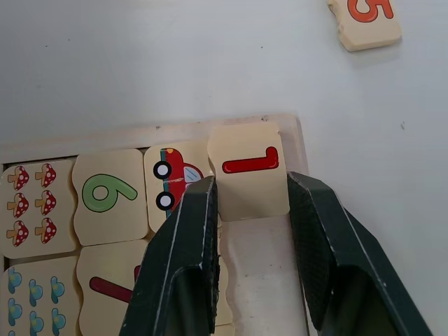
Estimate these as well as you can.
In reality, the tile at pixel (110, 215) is 2.6 centimeters wide.
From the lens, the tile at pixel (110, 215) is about 10.5 centimeters away.
